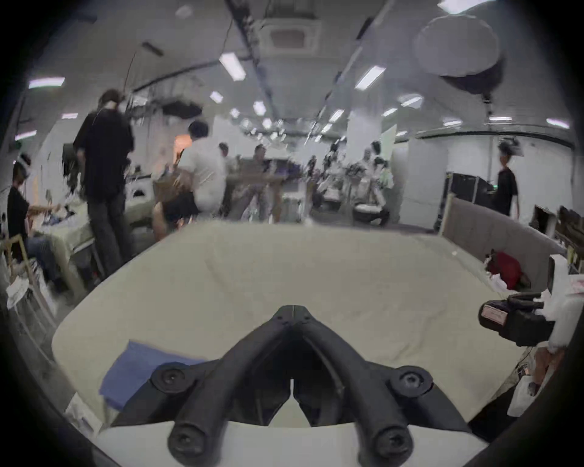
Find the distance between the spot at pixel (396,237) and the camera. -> 104.5 cm
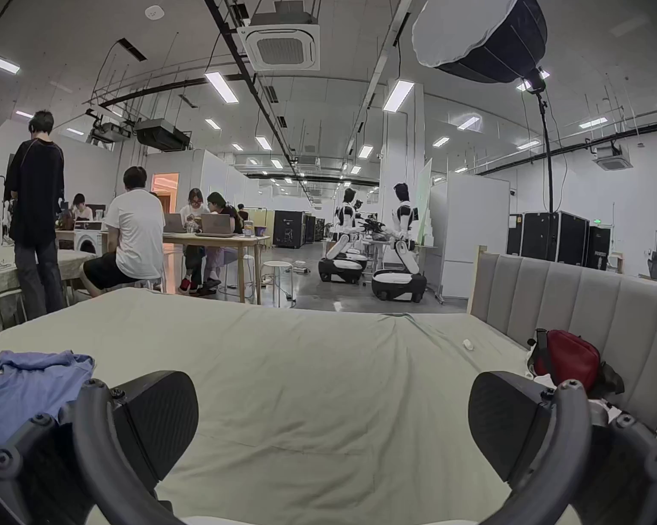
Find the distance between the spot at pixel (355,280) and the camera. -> 387.8 cm
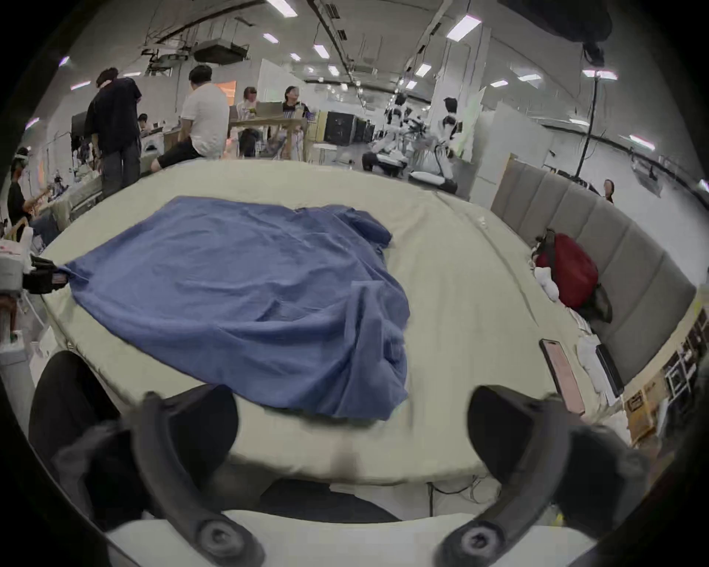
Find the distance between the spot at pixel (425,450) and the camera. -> 15.6 cm
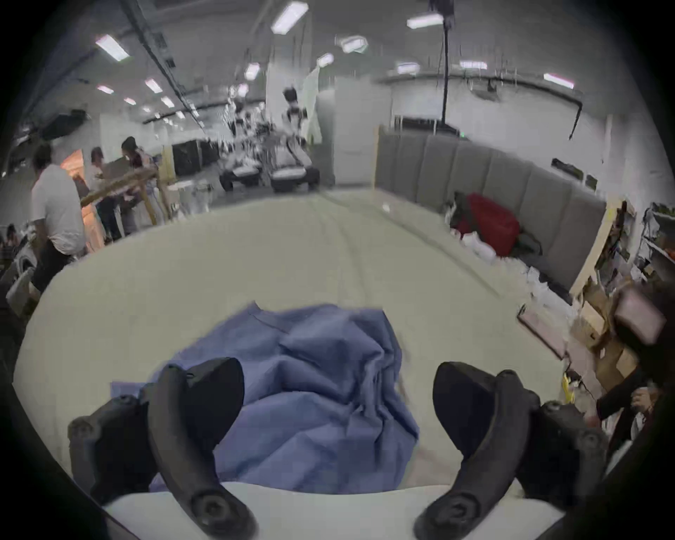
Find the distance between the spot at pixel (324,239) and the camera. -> 53.3 cm
